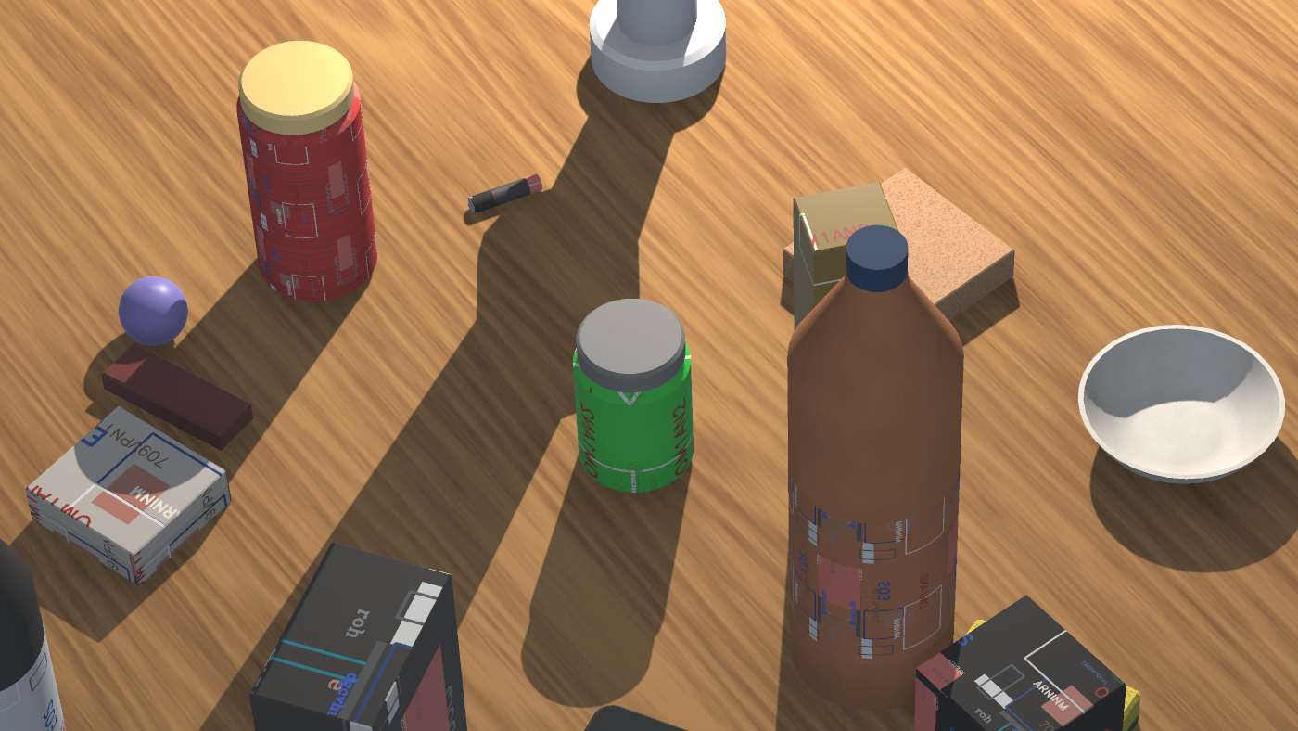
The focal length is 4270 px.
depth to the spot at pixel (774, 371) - 2.4 metres
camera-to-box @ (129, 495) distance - 2.4 metres
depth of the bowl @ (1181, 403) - 2.4 metres
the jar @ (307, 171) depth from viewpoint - 2.4 metres
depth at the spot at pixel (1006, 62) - 2.6 metres
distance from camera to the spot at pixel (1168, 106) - 2.6 metres
